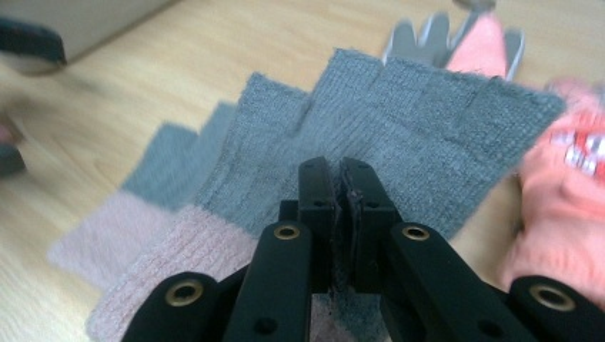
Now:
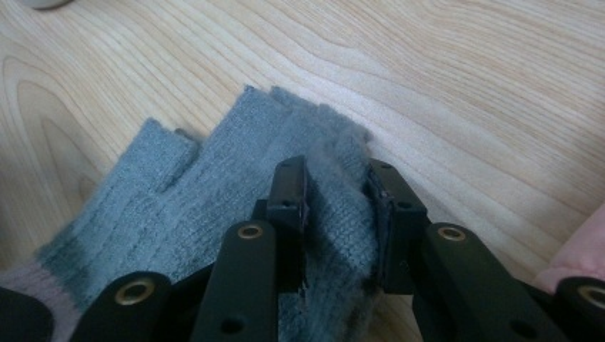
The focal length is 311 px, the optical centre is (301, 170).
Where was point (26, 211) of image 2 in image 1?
[55, 186]
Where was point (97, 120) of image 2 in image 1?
[101, 131]
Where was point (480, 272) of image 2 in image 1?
on the gripper
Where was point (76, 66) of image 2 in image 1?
[74, 105]
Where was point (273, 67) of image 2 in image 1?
[216, 95]
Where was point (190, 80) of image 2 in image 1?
[165, 105]
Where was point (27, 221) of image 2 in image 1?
[58, 191]
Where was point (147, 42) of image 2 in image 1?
[129, 88]
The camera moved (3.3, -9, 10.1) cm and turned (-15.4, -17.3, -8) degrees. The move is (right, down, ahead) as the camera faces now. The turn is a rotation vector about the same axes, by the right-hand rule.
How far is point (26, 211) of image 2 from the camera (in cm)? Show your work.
Same point in image 1: (55, 186)
Lens distortion: small
Corrected for the turn = (55, 186) rotated by (15.4, 17.3, 8) degrees = (182, 81)
Parallax in x = 182 - 26 = 156 px
Pixels from centre = 182 - 301 = -119 px
Depth = (focal length · move right - pixels from centre · move ahead) / parallax = (311 · 3.3 - (-119) · 10.1) / 156 = (1026.3 - (-1201.9)) / 156 = 2228.2 / 156 = 14.3 cm
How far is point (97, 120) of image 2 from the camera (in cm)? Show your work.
Same point in image 1: (101, 131)
Lens distortion: small
Corrected for the turn = (101, 131) rotated by (15.4, 17.3, 8) degrees = (218, 31)
Parallax in x = 218 - 97 = 121 px
Pixels from centre = 218 - 301 = -83 px
Depth = (focal length · move right - pixels from centre · move ahead) / parallax = (311 · 3.3 - (-83) · 10.1) / 121 = (1026.3 - (-838.3)) / 121 = 1864.6 / 121 = 15.4 cm
